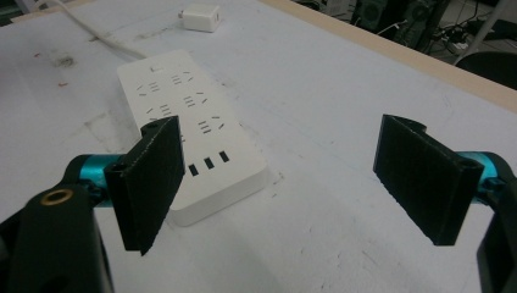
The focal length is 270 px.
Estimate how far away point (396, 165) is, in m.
0.10
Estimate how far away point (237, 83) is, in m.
0.34
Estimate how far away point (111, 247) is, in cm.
20.7
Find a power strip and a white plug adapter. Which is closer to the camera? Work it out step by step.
Power strip: at (170, 88), depth: about 28.6 cm
White plug adapter: at (200, 15), depth: about 40.4 cm
Compare the depths: 28.6 < 40.4
Closer: power strip
